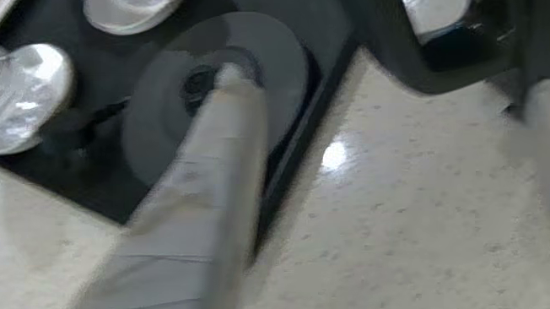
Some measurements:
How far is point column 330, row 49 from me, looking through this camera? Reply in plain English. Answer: Point column 330, row 49 appears at a camera distance of 352 millimetres.
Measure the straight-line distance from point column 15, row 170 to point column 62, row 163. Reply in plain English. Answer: distance from point column 15, row 170 to point column 62, row 163 is roughly 47 millimetres
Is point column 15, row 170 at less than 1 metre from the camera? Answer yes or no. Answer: yes
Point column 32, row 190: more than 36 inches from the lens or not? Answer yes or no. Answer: no
